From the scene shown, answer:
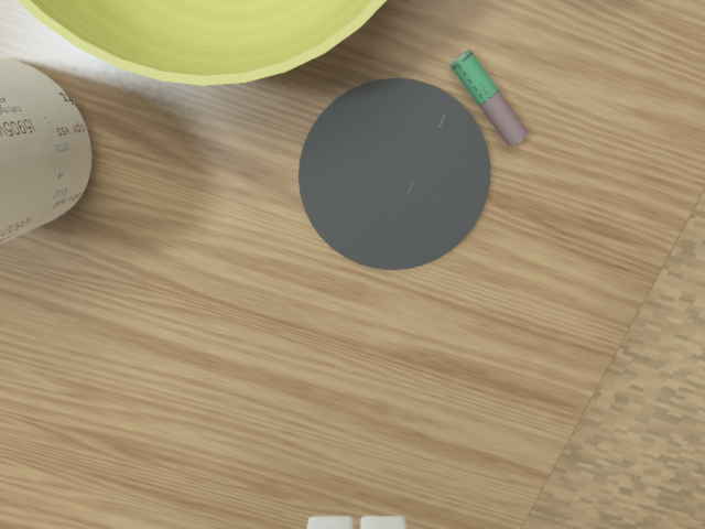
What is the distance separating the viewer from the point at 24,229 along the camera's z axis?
22.5 centimetres

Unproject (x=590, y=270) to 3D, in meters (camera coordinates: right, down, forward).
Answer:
(0.115, 0.003, 0.270)

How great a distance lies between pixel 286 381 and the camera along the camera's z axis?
291 mm

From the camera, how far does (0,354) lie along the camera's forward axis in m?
0.289

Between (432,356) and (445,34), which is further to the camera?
(432,356)

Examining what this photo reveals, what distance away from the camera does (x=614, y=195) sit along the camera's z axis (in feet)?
0.847

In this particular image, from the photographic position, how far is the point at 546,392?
291mm

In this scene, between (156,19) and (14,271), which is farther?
(14,271)

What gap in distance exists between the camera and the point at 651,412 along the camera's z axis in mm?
1183

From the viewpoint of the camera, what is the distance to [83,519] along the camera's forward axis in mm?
322

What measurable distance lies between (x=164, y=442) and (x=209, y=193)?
0.466ft

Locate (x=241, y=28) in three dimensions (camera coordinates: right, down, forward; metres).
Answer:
(-0.043, -0.093, 0.218)

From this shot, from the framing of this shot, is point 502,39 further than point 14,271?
No

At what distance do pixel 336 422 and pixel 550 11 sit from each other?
22.1 centimetres

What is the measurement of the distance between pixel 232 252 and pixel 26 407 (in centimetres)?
14.5

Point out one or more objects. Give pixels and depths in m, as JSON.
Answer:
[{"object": "coaster", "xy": [394, 173], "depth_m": 0.252}, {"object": "battery", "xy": [489, 98], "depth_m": 0.235}]

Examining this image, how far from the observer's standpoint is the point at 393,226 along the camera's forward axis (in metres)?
0.260

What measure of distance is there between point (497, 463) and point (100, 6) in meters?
0.285
